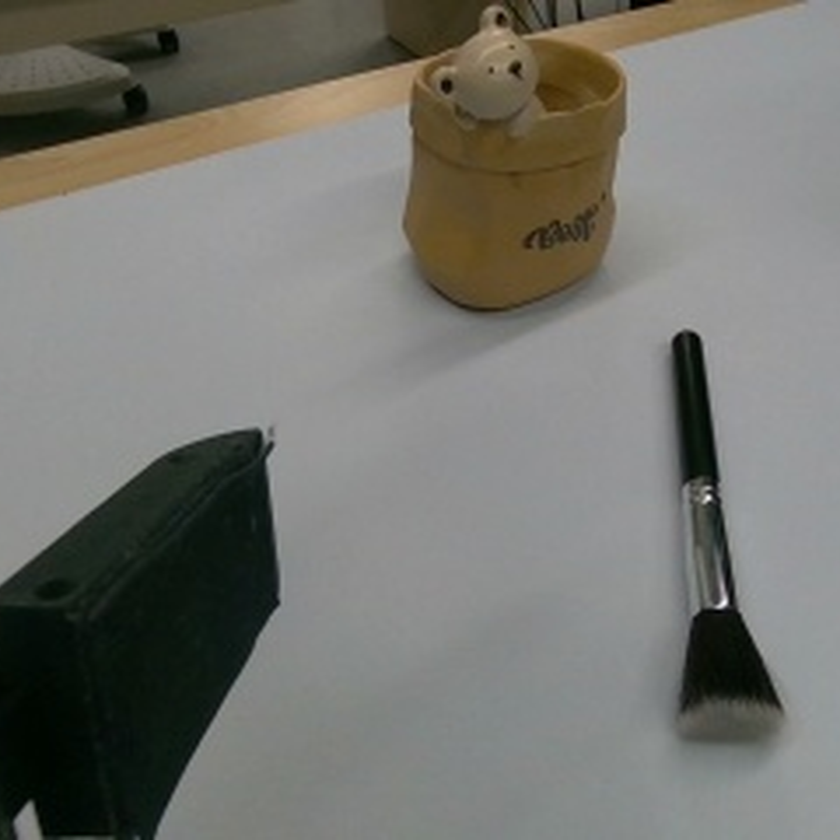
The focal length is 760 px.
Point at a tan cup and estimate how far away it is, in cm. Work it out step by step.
Position in the image: (509, 201)
Endpoints: (414, 167), (610, 179)
Size in the image = sqrt((610 - 414)**2 + (179 - 167)**2) = 196 px
Physical size ~ 7.2 cm
Distance = focal length * physical size / size in the image = 760 * 7.2 / 196 = 27.9 cm
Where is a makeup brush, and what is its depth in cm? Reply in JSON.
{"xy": [726, 701], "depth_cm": 17.9}
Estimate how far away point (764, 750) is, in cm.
18.7
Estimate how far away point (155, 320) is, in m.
0.292
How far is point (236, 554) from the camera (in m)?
0.086
